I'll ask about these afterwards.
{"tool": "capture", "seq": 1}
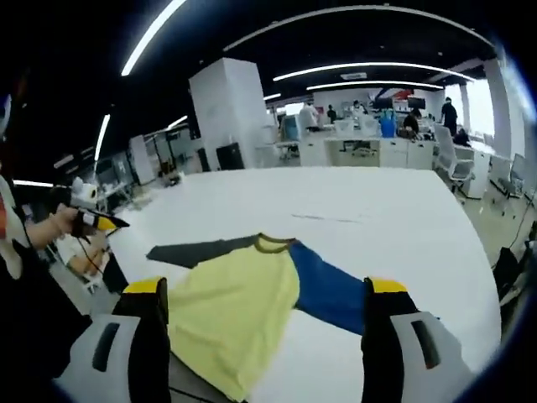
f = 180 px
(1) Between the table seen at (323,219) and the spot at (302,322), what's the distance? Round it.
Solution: about 0.4 metres
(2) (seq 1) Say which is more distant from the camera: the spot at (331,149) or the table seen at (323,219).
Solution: the spot at (331,149)
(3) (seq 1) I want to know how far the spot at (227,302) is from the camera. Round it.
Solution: about 0.4 metres
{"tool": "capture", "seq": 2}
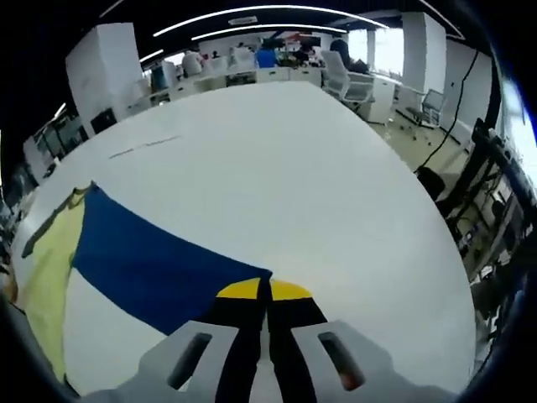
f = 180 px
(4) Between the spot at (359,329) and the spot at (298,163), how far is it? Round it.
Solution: about 0.2 metres
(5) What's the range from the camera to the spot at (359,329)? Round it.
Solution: about 0.1 metres
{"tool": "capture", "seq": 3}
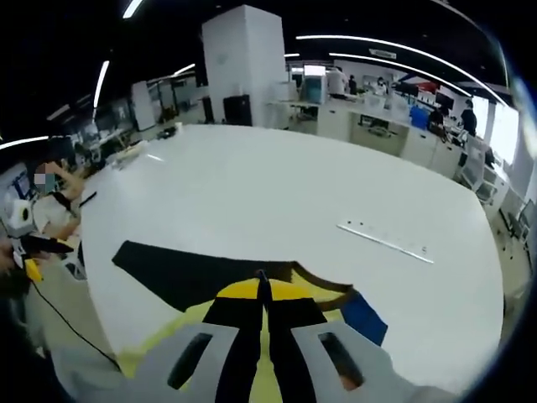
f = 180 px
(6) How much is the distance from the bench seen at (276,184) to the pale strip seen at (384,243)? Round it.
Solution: about 0.4 metres
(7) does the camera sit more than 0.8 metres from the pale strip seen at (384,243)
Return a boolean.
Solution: false
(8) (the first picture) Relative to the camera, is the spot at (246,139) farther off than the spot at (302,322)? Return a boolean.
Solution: true
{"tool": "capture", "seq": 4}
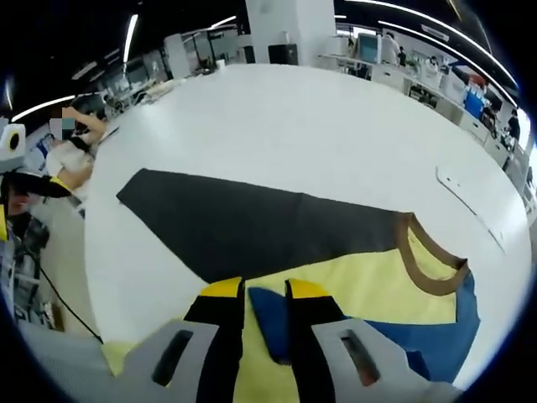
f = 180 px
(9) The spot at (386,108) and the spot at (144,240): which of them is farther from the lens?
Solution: the spot at (386,108)
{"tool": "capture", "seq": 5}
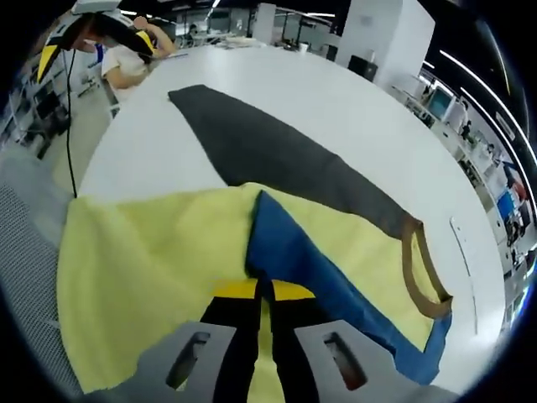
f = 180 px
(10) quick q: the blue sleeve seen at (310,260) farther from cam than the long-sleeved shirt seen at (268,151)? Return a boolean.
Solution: false
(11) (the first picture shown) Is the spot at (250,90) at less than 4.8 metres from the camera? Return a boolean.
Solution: true
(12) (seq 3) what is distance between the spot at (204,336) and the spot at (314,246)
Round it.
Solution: about 0.3 metres
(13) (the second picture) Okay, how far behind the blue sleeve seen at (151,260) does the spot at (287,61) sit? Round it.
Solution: about 1.5 metres
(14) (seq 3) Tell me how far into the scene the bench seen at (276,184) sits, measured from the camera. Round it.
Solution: about 0.6 metres
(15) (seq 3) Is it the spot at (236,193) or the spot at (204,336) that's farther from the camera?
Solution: the spot at (236,193)
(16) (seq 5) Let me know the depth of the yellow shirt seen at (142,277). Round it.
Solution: about 0.1 metres
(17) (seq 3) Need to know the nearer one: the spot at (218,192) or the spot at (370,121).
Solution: the spot at (218,192)
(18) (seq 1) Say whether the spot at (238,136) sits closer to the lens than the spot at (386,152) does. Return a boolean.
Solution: false
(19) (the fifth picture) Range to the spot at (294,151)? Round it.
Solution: about 0.2 metres
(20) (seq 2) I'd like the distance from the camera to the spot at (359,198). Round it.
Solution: about 0.2 metres
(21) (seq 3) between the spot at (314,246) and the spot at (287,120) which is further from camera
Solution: the spot at (287,120)
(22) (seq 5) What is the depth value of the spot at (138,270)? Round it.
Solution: about 0.1 metres
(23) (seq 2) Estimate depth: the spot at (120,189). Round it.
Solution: about 0.3 metres
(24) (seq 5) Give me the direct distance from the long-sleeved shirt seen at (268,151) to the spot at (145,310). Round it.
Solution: about 0.2 metres
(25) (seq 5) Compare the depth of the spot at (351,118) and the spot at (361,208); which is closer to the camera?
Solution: the spot at (361,208)
